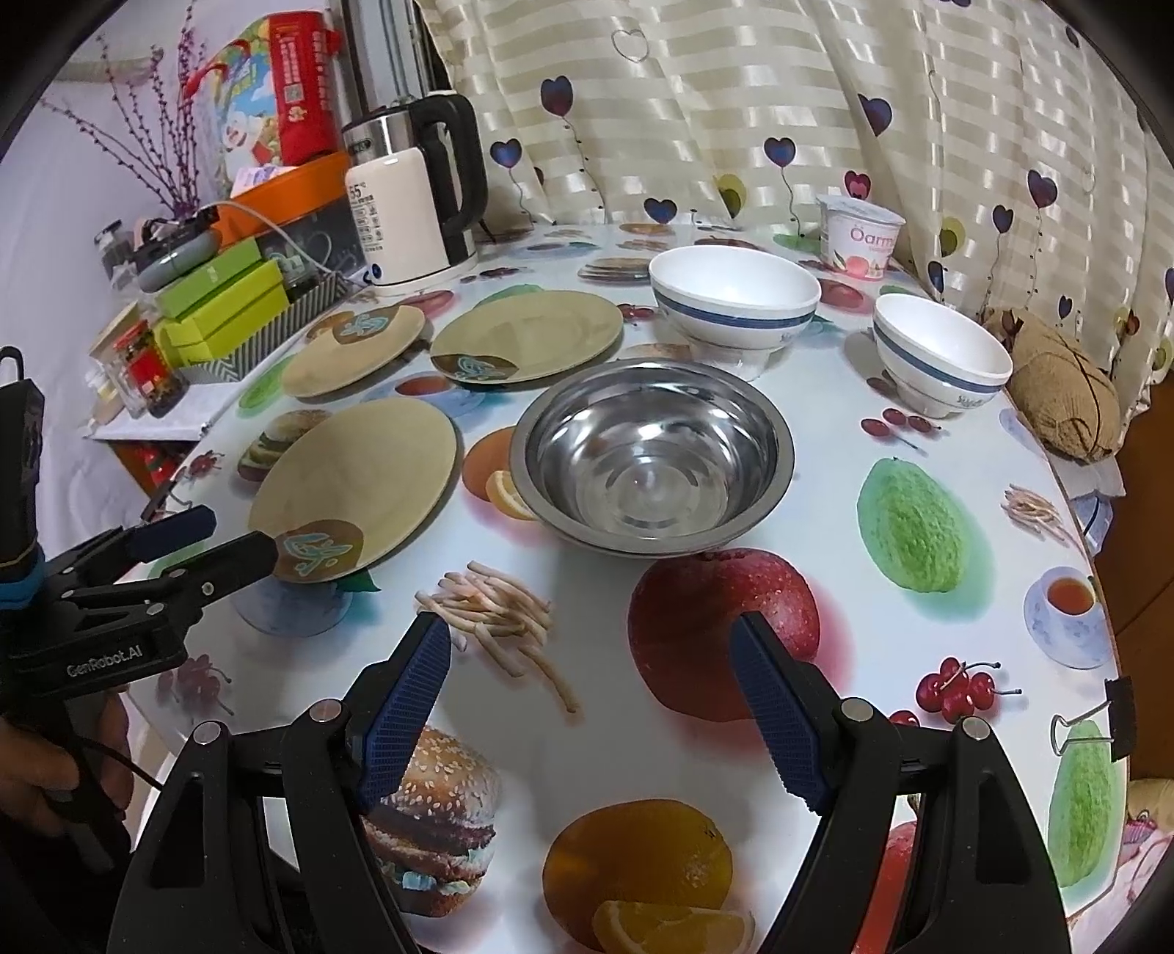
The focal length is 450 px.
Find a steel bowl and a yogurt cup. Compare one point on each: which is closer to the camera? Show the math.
Steel bowl: at (633, 459), depth ≈ 23.8 cm
Yogurt cup: at (858, 243), depth ≈ 38.7 cm
Compare the depths: 23.8 < 38.7
Closer: steel bowl
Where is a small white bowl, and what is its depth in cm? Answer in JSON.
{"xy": [715, 282], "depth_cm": 28.6}
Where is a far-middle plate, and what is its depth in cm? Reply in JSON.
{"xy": [532, 336], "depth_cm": 33.9}
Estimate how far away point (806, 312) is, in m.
0.223
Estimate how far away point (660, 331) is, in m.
0.342
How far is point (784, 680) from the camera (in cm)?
8.0
